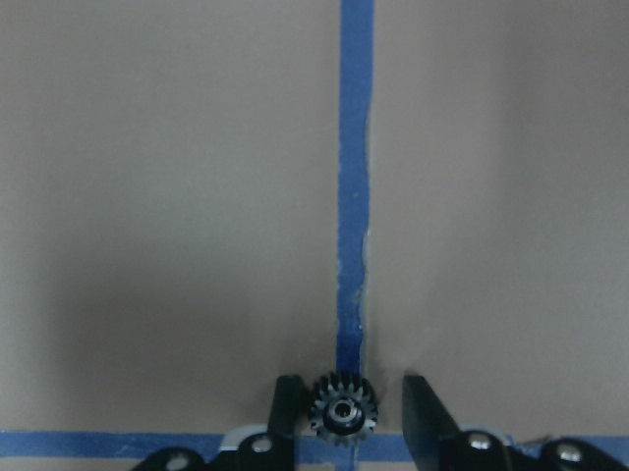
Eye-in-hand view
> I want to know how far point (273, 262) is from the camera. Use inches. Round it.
It's roughly 6 in from the lens.
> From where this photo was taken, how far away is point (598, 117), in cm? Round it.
About 14 cm from the camera.
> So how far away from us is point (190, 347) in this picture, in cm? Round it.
Close to 16 cm.
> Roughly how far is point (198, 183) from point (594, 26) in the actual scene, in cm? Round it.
About 13 cm apart.
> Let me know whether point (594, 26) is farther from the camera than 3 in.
yep
